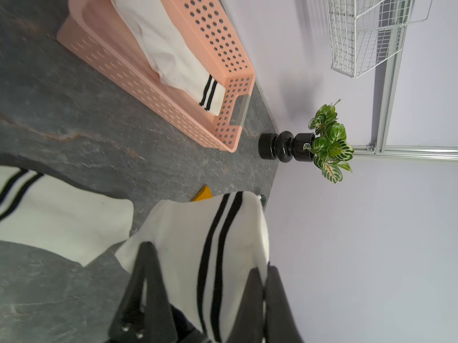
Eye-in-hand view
Question: Should the jaws be shifted right to match up with the pink basket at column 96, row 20? Answer yes or no.
Answer: no

Question: Robot self-check: advance 10 cm in gripper direction; still short of the pink basket? Answer yes or no.
Answer: yes

